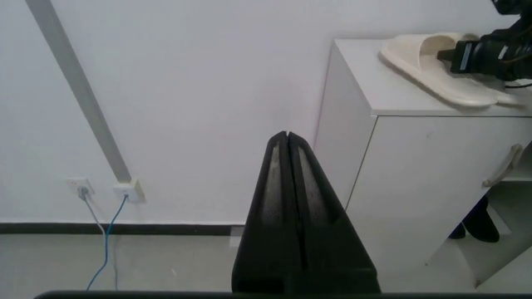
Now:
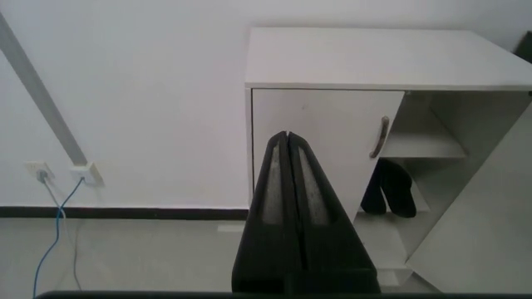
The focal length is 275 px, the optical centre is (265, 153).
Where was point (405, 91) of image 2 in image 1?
out of view
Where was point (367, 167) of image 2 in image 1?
[474, 195]
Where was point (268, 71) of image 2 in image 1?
[391, 94]
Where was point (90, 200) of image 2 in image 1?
[129, 216]
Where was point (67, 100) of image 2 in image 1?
[120, 115]
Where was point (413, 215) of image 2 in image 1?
[496, 240]
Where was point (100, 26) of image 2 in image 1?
[165, 37]
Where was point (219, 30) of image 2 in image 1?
[295, 41]
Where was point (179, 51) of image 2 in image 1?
[248, 63]
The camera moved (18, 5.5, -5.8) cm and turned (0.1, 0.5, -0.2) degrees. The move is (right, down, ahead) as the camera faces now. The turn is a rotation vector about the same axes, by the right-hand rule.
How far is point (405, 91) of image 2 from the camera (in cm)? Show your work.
Match in image 1: out of view, so can't triangulate
Depth ≈ 46.2 cm
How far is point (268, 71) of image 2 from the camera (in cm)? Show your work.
Match in image 1: (391, 94)
Lens distortion: small
With the camera's turn undone = (391, 94) rotated by (-0.1, -0.5, 0.2) degrees = (388, 95)
Disparity in x = 388 - 268 = 120 px
Pixels from centre = 388 - 265 = 123 px
Depth = (focal length × move right - pixels from centre × move ahead) / disparity = (275 × 18 - 123 × (-5.8)) / 120 = (4950 - (-713.4)) / 120 = 5663.4 / 120 = 47.2 cm
